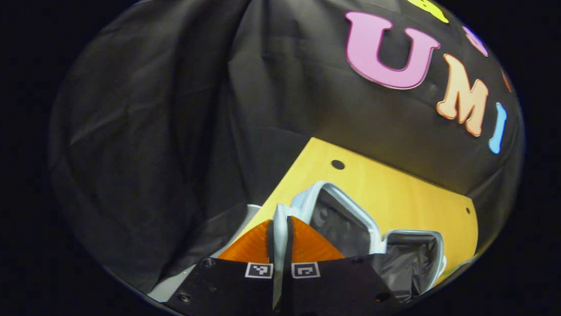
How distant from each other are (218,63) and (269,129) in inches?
15.38

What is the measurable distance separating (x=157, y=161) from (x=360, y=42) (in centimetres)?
77.7

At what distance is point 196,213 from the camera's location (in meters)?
0.68

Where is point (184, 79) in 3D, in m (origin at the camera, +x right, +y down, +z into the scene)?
(-0.298, -0.271, 0.379)

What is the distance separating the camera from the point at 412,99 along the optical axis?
0.37 metres

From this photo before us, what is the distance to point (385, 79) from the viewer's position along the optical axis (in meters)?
0.38

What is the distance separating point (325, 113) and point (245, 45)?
44.4 cm

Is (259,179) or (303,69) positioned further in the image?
(259,179)

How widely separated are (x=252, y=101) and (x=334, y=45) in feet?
1.35

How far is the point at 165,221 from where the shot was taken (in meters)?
0.48

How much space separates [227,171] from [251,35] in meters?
0.73

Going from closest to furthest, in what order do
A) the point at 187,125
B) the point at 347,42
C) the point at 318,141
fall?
the point at 347,42, the point at 187,125, the point at 318,141

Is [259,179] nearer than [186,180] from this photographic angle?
No

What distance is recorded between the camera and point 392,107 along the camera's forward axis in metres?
0.43

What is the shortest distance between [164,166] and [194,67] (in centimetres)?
38.1

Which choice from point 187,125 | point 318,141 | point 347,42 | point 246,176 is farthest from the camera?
point 246,176

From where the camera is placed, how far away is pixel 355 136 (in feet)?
1.88

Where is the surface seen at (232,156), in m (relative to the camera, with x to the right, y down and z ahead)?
(-0.244, -0.008, 0.798)

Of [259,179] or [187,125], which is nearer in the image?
[187,125]

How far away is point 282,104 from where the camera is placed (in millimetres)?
620

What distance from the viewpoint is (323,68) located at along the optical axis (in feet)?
1.50

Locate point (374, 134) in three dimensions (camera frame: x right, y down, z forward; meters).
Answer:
(0.353, -0.099, 0.530)

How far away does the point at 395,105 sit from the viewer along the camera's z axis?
1.378 feet
